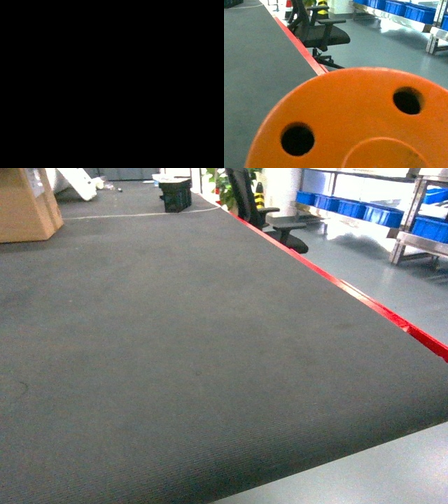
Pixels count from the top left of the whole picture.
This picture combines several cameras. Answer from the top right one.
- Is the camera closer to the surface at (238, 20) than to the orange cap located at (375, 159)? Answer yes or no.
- No
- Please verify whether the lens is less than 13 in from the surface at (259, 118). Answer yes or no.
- No
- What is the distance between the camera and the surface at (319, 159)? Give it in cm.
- 6.6 cm
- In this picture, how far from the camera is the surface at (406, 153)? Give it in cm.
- 6.6 cm
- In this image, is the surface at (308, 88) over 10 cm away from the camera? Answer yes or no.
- No
